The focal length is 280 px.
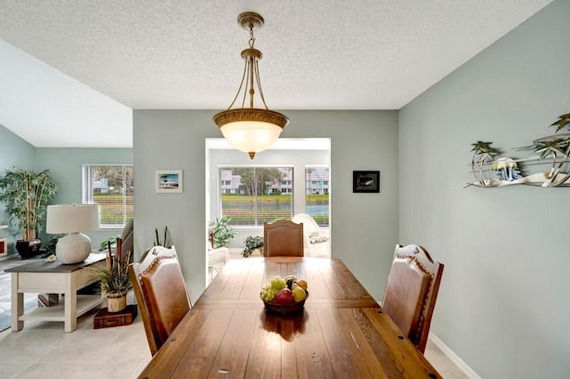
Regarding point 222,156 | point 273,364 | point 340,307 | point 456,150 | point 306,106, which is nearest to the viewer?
point 273,364

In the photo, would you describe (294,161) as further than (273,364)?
Yes

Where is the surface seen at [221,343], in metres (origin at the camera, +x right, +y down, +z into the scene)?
(-0.28, 0.67, 1.22)

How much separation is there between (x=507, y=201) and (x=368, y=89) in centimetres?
158

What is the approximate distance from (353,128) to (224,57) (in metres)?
2.01

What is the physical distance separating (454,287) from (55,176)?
26.4ft

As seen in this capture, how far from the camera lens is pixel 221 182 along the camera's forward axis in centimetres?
676

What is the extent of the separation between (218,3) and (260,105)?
1.77m

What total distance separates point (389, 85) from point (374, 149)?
101cm

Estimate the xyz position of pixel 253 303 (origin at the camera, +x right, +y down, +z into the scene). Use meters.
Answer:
(-0.19, 0.68, 1.67)

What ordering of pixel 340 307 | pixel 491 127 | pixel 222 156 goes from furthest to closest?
pixel 222 156, pixel 491 127, pixel 340 307

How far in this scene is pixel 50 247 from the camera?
6159 mm

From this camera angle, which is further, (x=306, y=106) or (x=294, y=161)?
(x=294, y=161)

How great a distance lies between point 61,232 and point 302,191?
15.5ft

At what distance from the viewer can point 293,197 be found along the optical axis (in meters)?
6.78

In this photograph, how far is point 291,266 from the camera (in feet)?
8.29

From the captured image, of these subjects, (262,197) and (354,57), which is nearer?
(354,57)

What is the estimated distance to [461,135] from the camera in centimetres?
237

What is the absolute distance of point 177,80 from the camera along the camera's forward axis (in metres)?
2.58

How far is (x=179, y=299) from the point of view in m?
1.74

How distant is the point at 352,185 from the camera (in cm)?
363

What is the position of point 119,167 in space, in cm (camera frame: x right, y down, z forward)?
(-398, -53, 672)

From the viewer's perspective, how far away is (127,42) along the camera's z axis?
1.92 m
